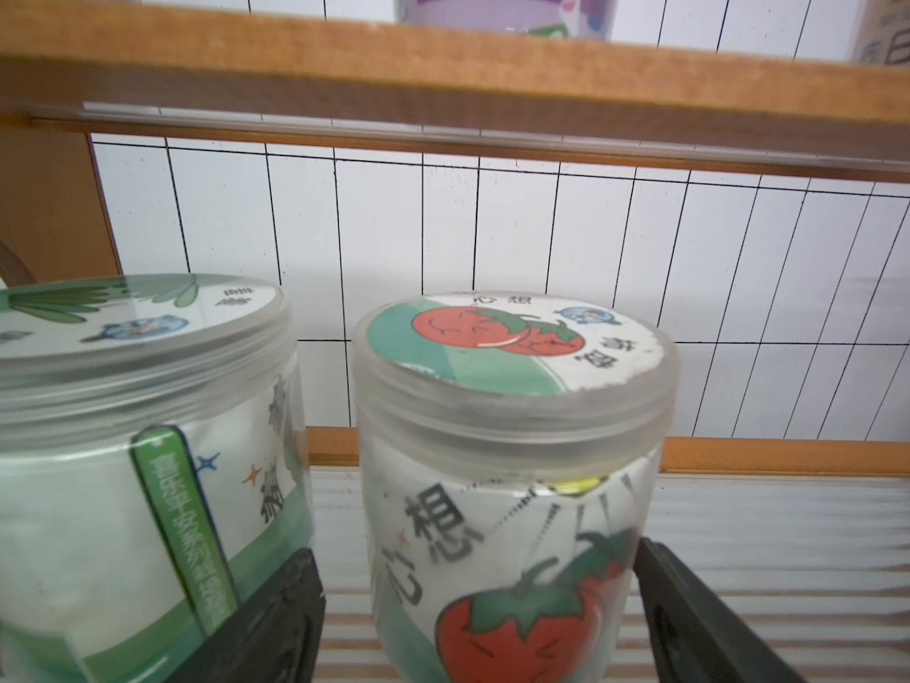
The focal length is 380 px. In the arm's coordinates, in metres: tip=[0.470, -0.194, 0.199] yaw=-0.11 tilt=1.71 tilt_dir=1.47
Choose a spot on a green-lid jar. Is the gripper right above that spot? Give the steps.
Green-lid jar: pixel (83, 366)
Where the gripper would land: (471, 560)
Gap right in the picture ≈ -0.077 m
Gap up in the picture ≈ -0.006 m (measured in the arm's xy plane; from this camera angle, the point appears above the landing spot)
Picture right, in the arm's axes = (cos(yaw), sin(yaw)) = (cos(-0.11), sin(-0.11)) = (0.994, -0.110)
Picture up, in the arm's axes = (-sin(yaw), cos(yaw)) = (0.110, 0.994)
Move = gap right × picture right + gap up × picture up = -0.077 × (0.994, -0.110) + (-0.006) × (0.110, 0.994) = (-0.077, 0.003) m
Target = tip + move = (0.470, -0.194) + (-0.077, 0.003) = (0.393, -0.191) m
Distance to move = √((-0.077)² + 0.003²) = 0.077 m
Lined up (within 0.02 m)? 0.077 ≥ 0.02, so no
